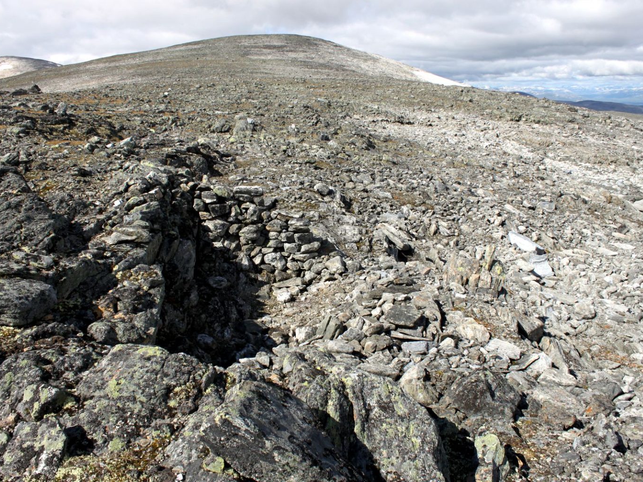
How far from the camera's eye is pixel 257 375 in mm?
4827

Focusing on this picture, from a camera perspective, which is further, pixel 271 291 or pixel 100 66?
pixel 100 66

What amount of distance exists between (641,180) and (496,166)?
5.91m

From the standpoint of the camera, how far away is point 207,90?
87.7 ft

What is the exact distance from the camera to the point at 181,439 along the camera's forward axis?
12.3 feet

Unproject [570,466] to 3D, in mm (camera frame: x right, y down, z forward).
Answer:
(3116, 2818, 5145)

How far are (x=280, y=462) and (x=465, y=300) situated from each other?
249 inches

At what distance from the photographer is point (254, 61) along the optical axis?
44.0 meters

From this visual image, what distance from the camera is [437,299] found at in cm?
857

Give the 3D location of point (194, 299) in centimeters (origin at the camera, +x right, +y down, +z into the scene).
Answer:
(-261, 119, 838)

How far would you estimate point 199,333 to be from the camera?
26.1ft

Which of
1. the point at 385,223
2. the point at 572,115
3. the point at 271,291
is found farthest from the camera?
the point at 572,115

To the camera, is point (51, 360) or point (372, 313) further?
point (372, 313)

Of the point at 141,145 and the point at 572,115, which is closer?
the point at 141,145

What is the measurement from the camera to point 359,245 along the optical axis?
10922mm

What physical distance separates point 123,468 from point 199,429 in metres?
0.70

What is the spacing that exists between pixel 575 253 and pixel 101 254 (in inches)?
505

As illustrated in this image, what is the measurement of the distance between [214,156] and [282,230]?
5.77 meters

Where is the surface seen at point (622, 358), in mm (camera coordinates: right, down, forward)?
(5971, 2341, 8170)

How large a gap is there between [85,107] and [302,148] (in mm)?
11409

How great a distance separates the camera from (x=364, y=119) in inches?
919

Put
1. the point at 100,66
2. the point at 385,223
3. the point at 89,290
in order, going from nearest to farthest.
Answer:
the point at 89,290 → the point at 385,223 → the point at 100,66

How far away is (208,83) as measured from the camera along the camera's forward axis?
29.6 m
